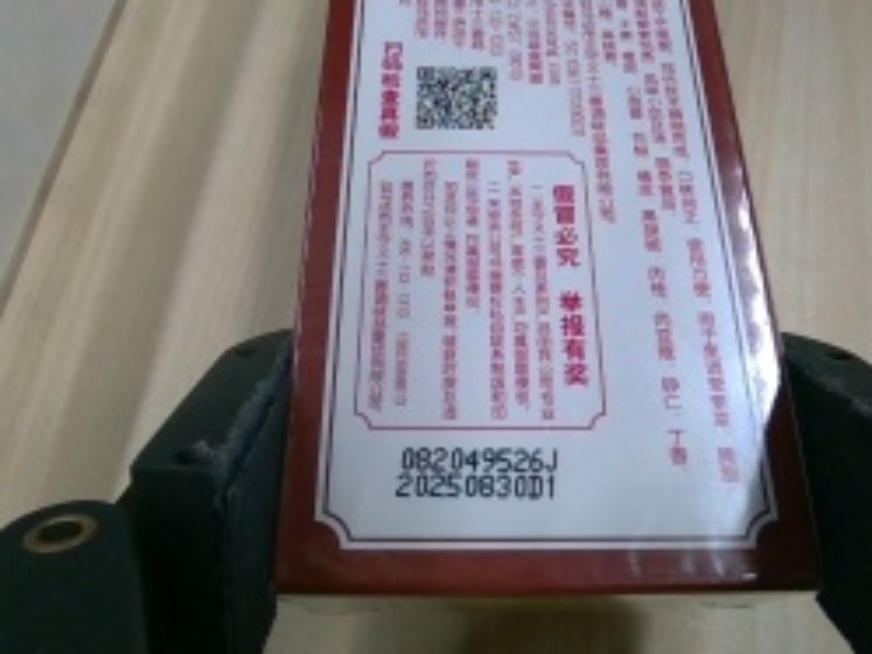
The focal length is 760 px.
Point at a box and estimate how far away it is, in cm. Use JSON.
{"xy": [544, 452], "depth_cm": 7.5}
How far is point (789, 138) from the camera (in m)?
0.165
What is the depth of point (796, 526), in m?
0.073
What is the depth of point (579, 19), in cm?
9.9
